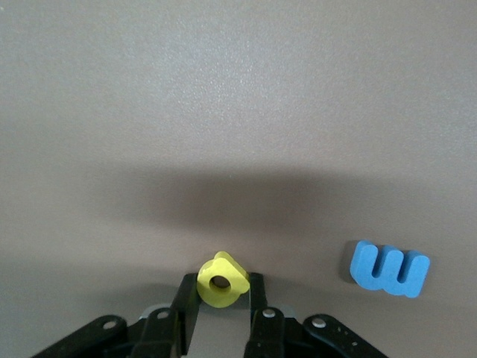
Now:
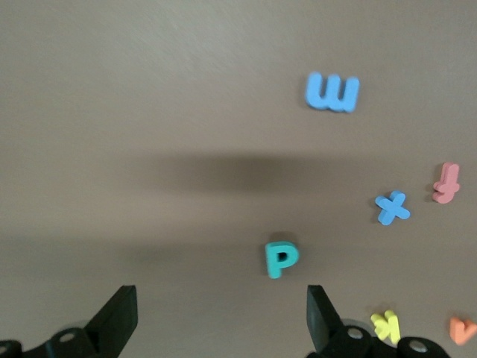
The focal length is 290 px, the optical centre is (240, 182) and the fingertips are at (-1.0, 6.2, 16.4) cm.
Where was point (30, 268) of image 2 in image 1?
out of view
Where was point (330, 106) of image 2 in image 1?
[385, 288]
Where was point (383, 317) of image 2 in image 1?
out of view
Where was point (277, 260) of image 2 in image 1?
out of view
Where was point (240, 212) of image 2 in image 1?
out of view
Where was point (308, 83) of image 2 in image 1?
[356, 256]
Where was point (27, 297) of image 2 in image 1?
out of view
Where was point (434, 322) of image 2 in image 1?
out of view
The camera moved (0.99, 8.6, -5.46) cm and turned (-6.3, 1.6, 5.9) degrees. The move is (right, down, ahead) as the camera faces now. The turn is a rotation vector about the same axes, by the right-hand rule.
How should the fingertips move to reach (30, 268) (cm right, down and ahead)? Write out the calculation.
Match in image 1: out of view, so can't triangulate
Depth ≈ 24.2 cm
Right of the camera ≈ -17.8 cm
Down from the camera ≈ 7.3 cm
From the fingertips = (right, down, depth) - fingertips = (-17.8, 7.3, 24.2) - (-1.0, 6.2, 16.4) = (-16.8, 1.1, 7.8) cm
Is that point where the fingertips would close? no
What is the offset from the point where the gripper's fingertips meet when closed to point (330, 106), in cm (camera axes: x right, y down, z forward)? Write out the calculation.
Match in image 1: (385, 288)
Lens distortion: small
With the camera's turn undone = (385, 288) rotated by (6.3, -1.6, -5.9) degrees = (379, 238)
Parallax in y = 238 - 106 = 132 px
Pixels from centre = 238 - 182 = 56 px
Depth = (focal length · move down - pixels from centre · move ahead) / parallax = (290 · 8.6 - 56 · (-5.46)) / 132 = (2494 - (-305.76)) / 132 = 2799.76 / 132 = 21.2 cm
Right of the camera = (x - centre x) · depth / focal length = (330 - 240) · 21.2 / 290 = 6.6 cm
Down from the camera = (y - centre y) · depth / focal length = (106 - 182) · 21.2 / 290 = -5.6 cm
From the fingertips = (right, down, depth) - fingertips = (6.6, -5.6, 21.2) - (-1.0, 6.2, 16.4) = (7.6, -11.8, 4.8) cm
Is that point where the fingertips would close? no
